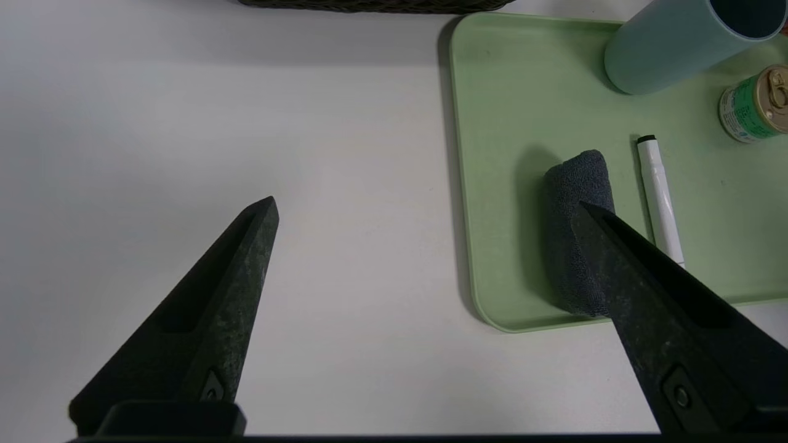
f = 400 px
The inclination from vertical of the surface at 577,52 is 90 deg.
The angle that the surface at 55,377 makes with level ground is 0 deg.
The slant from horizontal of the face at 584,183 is 20 deg.
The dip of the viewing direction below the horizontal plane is 76 deg.
